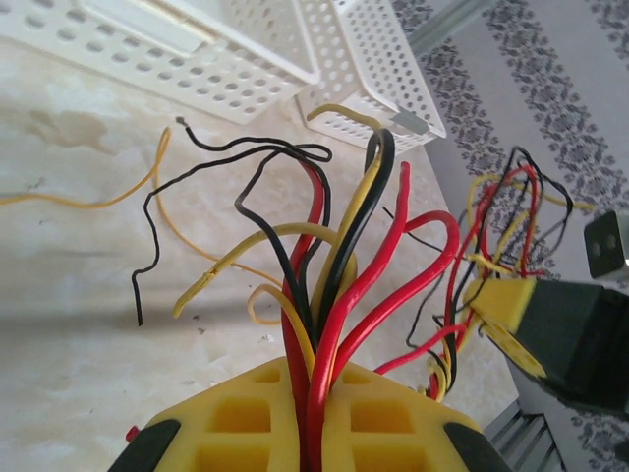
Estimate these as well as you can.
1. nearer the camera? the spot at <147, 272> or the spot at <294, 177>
spot at <147, 272>
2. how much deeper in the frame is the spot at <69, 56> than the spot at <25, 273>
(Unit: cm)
5.2
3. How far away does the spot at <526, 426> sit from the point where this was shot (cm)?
57.2
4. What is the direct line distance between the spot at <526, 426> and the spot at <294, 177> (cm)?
52.2
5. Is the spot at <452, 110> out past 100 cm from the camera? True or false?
false
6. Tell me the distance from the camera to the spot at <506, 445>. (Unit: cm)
48.5
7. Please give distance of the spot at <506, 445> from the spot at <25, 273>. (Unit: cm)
55.0
